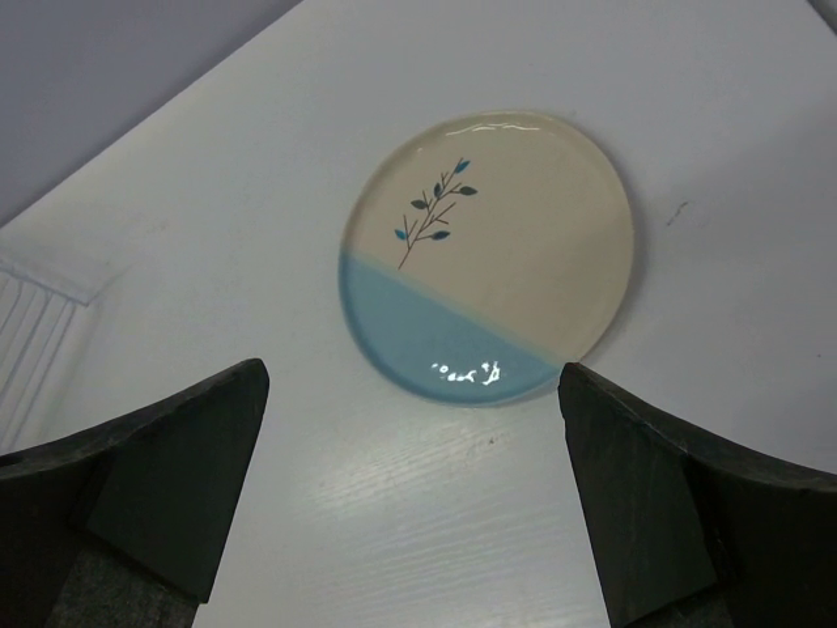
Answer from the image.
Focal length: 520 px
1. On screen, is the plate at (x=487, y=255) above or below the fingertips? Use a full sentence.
The plate at (x=487, y=255) appears above the fingertips in the frame.
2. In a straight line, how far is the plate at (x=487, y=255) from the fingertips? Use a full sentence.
The plate sits 21.1 cm from the gripper's fingertips.
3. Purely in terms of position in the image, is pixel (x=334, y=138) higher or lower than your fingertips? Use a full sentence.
Pixel (x=334, y=138) is higher in the image.
